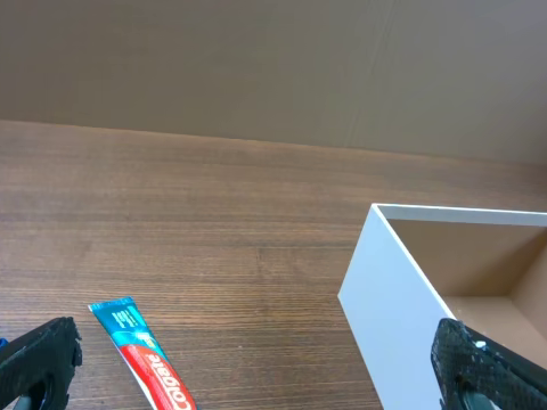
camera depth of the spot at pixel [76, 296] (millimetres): 292
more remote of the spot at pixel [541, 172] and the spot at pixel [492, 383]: spot at pixel [541, 172]
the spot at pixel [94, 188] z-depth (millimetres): 425
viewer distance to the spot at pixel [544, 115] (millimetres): 675
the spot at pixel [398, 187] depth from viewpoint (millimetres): 562
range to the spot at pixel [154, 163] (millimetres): 500
